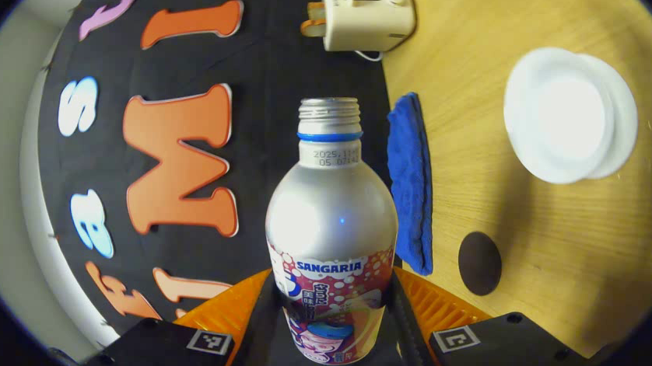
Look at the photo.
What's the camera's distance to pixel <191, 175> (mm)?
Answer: 470 mm
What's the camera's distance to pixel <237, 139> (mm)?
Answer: 474 mm
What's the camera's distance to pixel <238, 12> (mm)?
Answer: 414 mm
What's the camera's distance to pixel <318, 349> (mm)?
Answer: 117 mm
